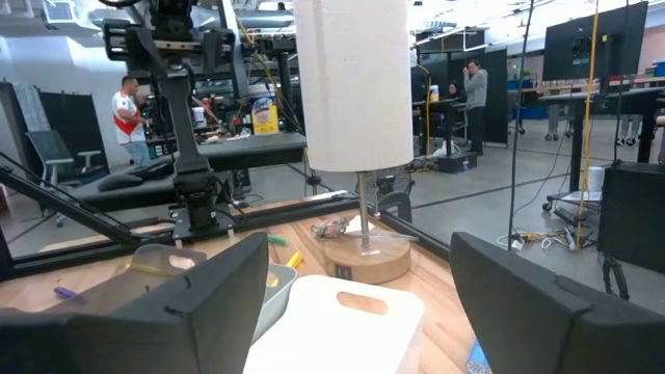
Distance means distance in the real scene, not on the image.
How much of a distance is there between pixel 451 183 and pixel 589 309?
176.63 inches

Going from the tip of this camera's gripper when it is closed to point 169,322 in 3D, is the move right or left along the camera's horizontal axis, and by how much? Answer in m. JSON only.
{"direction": "left", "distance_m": 0.036}

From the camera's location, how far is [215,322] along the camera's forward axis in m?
0.066

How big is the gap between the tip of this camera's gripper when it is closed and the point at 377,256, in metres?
0.410

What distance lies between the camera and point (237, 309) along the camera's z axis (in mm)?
78

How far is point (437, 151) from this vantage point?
5371 millimetres

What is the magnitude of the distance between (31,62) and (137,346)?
21.437ft

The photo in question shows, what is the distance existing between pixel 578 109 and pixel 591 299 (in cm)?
337.5

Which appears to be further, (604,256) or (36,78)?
(36,78)

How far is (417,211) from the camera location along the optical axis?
3421 mm

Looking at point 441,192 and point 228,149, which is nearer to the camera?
point 228,149

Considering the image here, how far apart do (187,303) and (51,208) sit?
756 mm

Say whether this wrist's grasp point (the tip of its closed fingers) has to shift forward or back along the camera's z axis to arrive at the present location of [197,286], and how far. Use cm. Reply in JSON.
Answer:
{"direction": "back", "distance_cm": 4.1}

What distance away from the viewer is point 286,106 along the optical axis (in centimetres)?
150.1

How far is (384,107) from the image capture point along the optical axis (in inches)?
16.28

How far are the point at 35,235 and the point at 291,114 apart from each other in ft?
11.859

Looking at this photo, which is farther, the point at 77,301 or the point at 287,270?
the point at 77,301

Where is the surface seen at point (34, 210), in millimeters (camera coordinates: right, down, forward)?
(-4023, 281, 4550)

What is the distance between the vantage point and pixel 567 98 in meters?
2.644

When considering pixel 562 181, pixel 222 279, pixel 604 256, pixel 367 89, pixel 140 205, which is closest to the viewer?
pixel 222 279

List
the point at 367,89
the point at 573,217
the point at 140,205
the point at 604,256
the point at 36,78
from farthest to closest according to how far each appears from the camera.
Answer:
1. the point at 36,78
2. the point at 573,217
3. the point at 604,256
4. the point at 140,205
5. the point at 367,89

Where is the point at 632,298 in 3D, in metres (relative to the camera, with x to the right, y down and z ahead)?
(1.607, 0.576, 1.760)

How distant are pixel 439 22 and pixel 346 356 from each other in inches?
219.40

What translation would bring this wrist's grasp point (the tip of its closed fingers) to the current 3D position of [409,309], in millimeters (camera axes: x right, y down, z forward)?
(63, 90, 196)

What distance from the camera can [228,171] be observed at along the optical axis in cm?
104.1

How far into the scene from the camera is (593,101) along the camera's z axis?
2.446 metres

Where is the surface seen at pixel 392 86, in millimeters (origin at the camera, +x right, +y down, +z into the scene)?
(78, -127, 413)
